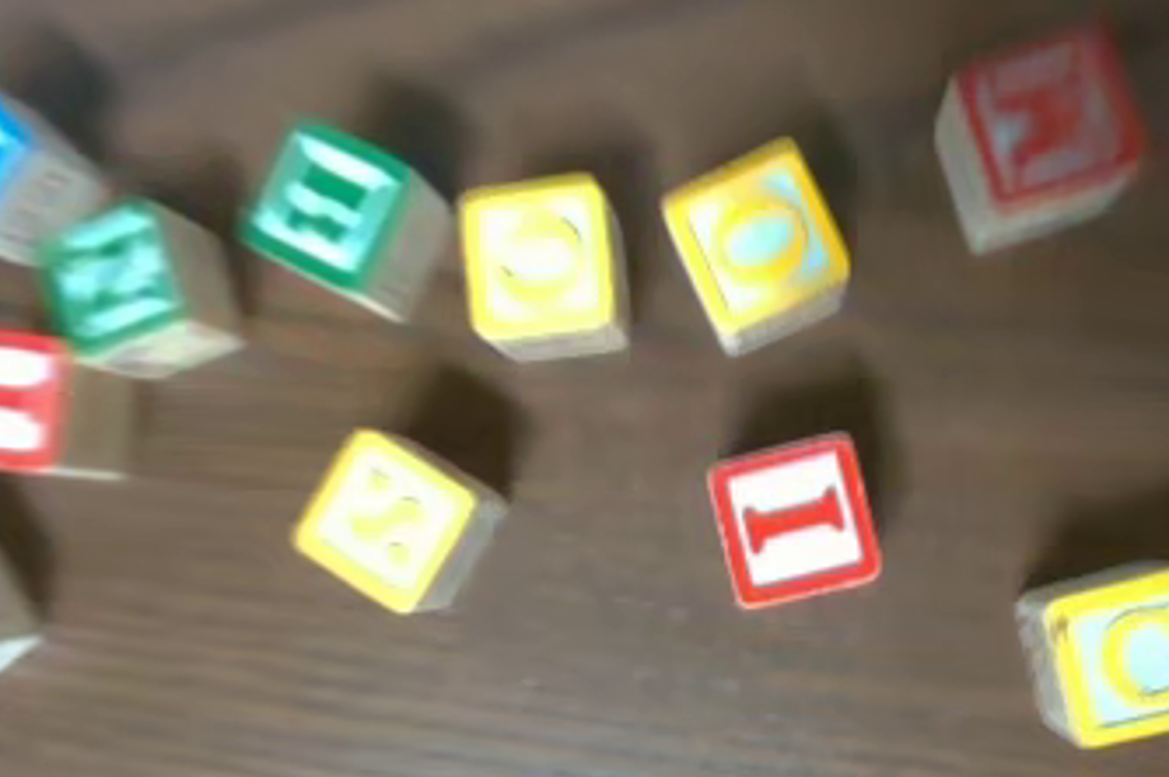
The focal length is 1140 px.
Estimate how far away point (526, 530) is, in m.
0.268
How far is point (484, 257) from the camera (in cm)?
23.8
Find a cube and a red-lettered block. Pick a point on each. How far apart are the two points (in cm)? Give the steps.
Cube: at (747, 215), depth ≈ 22.8 cm
Red-lettered block: at (799, 540), depth ≈ 22.6 cm
Difference across the image ≈ 6.6 cm
Depth difference = 22.8 - 22.6 = 0.2 cm
Straight-line distance = sqrt(difference across the image^2 + depth difference^2) = sqrt(6.6^2 + 0.2^2) = 6.6 cm
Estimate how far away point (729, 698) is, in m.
0.261
